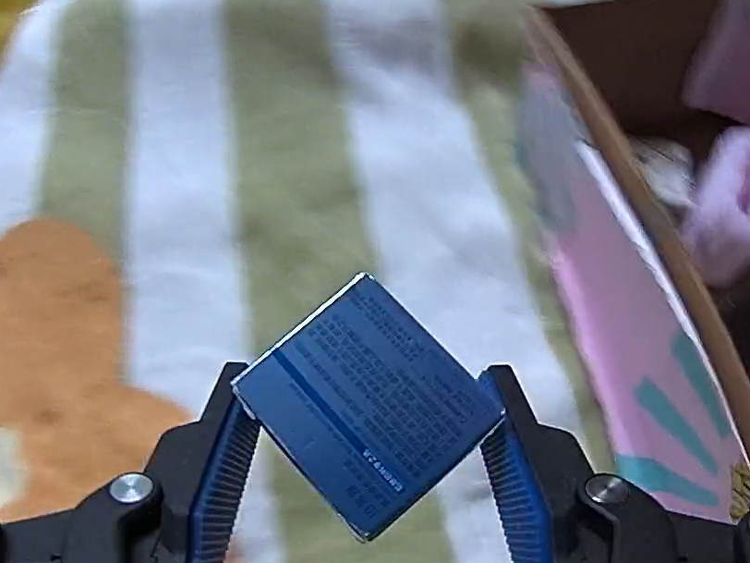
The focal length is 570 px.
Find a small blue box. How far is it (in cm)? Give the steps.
Position in the image: (370, 408)
Edges: (296, 466), (435, 341)
Size in pixels = sqrt((435 - 296)^2 + (466 - 341)^2) = 187 px
True size ≈ 3.3 cm
Depth = focal length * true size / size in pixels = 570 * 3.3 / 187 = 10.1 cm
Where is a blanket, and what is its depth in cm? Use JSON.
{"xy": [226, 74], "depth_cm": 34.4}
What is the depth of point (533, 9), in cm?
24.6
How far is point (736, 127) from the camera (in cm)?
30.4
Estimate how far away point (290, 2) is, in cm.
35.6
